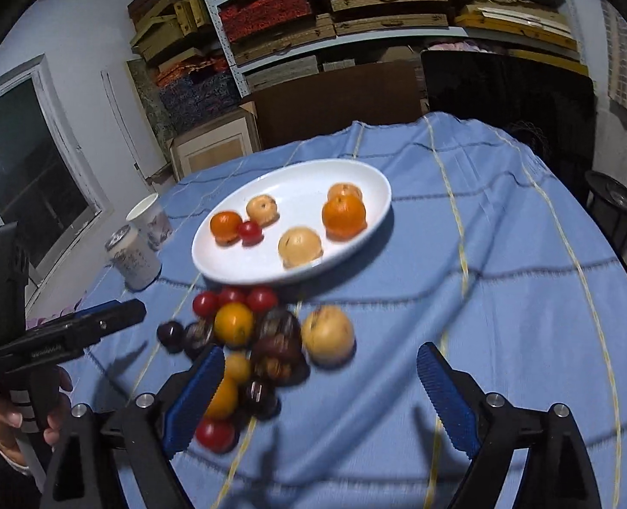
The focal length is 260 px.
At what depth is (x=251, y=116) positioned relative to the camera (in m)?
1.221

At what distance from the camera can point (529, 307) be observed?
0.528 ft

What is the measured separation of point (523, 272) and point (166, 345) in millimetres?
356

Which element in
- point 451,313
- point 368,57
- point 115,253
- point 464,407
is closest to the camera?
point 464,407

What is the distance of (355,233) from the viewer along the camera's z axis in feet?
0.894

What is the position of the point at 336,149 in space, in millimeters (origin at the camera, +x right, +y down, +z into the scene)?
(46, -221, 523)

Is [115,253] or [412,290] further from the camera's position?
[115,253]

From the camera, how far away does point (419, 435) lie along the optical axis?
0.421 feet

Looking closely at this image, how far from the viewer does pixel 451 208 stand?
284 mm

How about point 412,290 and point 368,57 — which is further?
point 368,57

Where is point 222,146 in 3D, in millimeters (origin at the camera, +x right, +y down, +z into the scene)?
(-511, -612, 1341)

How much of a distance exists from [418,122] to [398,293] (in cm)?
47.3

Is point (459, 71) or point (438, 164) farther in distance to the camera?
point (459, 71)

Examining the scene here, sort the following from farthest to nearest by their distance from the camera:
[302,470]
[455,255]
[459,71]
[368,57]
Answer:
[368,57] → [459,71] → [455,255] → [302,470]

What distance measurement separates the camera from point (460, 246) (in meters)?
0.215

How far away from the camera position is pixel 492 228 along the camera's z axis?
8.56 inches

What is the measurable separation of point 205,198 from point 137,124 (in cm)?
129.5

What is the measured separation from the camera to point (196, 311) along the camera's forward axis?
0.239 meters

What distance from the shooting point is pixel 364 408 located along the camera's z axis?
14.7 centimetres

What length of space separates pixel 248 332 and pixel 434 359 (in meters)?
0.156

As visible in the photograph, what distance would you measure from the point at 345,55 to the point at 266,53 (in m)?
0.391

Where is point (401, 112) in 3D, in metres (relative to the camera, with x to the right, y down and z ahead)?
(0.412, -0.689, 1.082)

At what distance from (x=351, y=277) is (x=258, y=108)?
4.274 feet
